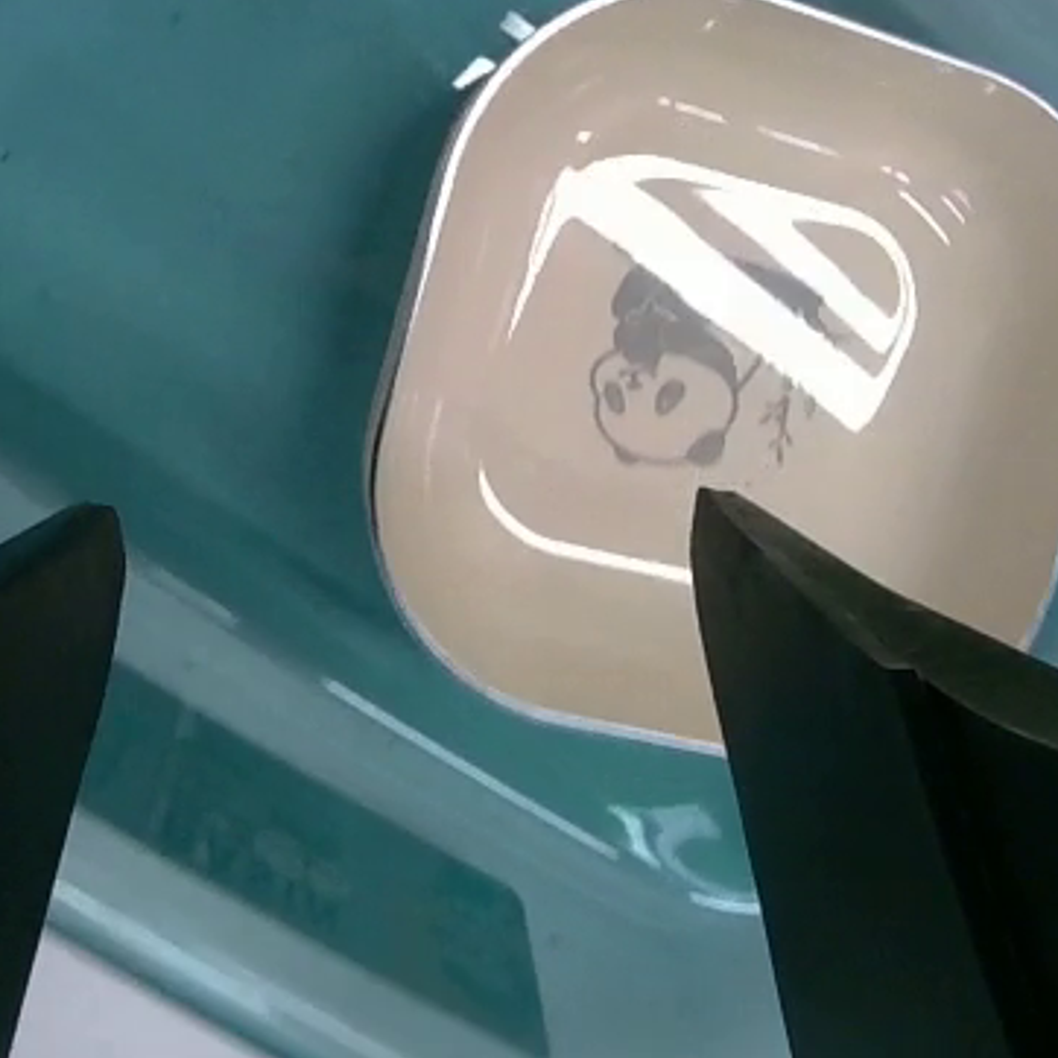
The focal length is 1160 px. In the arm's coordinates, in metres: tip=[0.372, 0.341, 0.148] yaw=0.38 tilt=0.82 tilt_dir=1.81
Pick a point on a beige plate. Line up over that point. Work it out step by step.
Beige plate: at (755, 246)
Spot straight below the gripper: (372, 460)
Gap right in the image ≈ 0.082 m
Gap up in the image ≈ 0.038 m
Image right, in the arm's axes = (cos(yaw), sin(yaw)) = (cos(0.38), sin(0.38)) = (0.929, 0.371)
Image up, in the arm's axes = (-sin(yaw), cos(yaw)) = (-0.371, 0.929)
Move = gap right * image right + gap up * image up = 0.082 * (0.929, 0.371) + 0.038 * (-0.371, 0.929) = (0.062, 0.066) m
New position = tip + move = (0.372, 0.341) + (0.062, 0.066) = (0.434, 0.407) m
Distance to move = sqrt(0.062^2 + 0.066^2) = 0.091 m
Lined up already (within 0.02 m)? 0.091 >= 0.02, so no
